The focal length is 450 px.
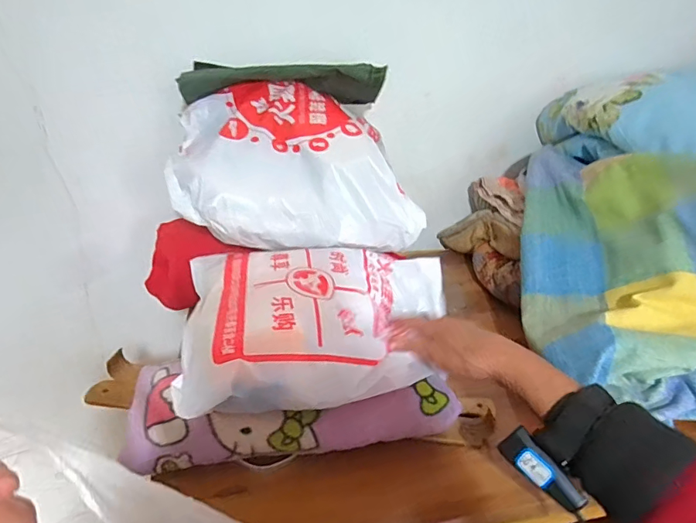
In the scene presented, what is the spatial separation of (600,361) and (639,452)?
0.127 metres

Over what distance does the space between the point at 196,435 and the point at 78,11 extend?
637 mm

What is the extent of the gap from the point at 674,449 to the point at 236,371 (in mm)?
334

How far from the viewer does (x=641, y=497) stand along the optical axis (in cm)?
32.1

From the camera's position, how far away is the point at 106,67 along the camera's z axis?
0.698m

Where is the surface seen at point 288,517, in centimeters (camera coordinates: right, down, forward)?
(-5.4, 23.3, 40.7)

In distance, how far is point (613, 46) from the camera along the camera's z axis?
1.075 m

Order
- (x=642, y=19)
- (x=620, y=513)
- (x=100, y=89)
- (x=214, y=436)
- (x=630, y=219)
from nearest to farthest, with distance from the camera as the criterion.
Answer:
(x=620, y=513) → (x=214, y=436) → (x=630, y=219) → (x=100, y=89) → (x=642, y=19)

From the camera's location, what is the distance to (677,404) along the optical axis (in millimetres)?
447

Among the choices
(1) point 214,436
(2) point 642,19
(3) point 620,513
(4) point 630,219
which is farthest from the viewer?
(2) point 642,19

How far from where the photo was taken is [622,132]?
0.611 m

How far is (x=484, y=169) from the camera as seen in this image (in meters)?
0.860

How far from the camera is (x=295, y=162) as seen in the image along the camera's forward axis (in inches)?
21.24

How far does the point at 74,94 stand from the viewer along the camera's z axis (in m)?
0.695

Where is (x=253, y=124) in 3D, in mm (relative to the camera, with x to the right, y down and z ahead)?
(-120, -174, 566)

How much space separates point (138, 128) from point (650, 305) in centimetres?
77.1

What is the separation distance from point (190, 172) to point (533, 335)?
0.445 meters

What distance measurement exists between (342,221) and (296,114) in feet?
0.524

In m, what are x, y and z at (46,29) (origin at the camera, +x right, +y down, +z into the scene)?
(-0.439, -0.337, 0.650)

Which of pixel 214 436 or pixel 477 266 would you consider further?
pixel 477 266

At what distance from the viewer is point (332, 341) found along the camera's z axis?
41.1 centimetres

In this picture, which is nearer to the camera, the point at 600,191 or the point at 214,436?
the point at 214,436
